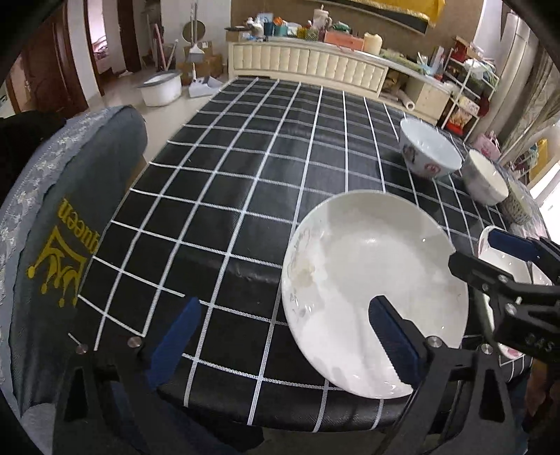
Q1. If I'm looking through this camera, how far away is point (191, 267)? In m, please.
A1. About 0.173 meters.

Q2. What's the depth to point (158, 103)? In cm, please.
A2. Close to 110.6 centimeters.

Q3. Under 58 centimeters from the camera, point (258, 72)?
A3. No.

